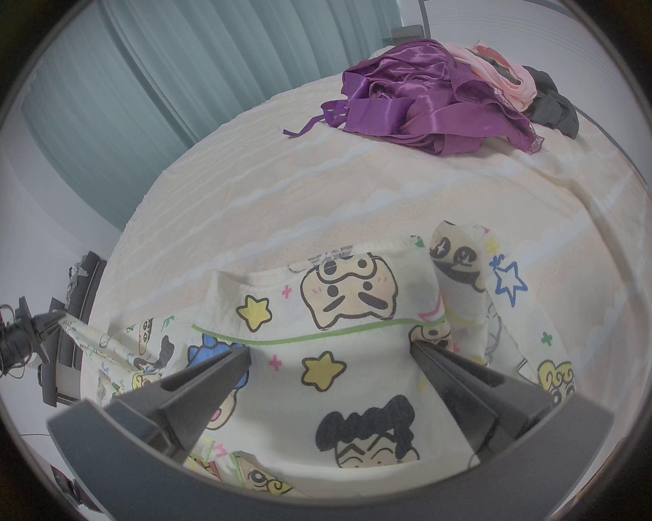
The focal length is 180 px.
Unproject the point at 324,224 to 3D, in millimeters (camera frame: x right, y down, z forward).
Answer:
(-1, -26, 127)

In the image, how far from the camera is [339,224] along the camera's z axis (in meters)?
0.123

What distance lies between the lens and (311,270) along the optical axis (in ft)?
0.349

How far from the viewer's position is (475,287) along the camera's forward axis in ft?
0.247

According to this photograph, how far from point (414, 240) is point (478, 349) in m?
0.069

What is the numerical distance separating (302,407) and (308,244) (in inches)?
3.85

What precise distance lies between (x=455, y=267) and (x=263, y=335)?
11.2 cm

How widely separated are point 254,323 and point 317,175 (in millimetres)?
140

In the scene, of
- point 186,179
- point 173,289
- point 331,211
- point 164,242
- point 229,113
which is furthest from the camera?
point 229,113

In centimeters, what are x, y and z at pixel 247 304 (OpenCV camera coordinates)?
(-4.9, 2.7, 10.3)

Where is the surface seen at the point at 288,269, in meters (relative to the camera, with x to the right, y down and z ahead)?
(-0.025, 0.006, 0.116)

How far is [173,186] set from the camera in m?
0.418

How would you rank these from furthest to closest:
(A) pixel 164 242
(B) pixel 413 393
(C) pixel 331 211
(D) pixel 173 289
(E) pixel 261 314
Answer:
(A) pixel 164 242 > (D) pixel 173 289 > (C) pixel 331 211 > (E) pixel 261 314 > (B) pixel 413 393

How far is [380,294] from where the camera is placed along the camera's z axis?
0.087 metres

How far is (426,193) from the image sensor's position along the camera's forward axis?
0.113 meters

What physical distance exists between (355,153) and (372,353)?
175 mm

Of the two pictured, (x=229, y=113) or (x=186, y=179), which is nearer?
(x=186, y=179)

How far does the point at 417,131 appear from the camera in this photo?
0.119 m

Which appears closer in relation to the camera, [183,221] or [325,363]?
[325,363]

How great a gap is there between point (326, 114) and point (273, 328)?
0.297 meters

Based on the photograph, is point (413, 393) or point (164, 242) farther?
point (164, 242)

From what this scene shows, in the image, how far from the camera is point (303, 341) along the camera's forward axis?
0.280 ft

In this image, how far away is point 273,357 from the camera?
84 millimetres
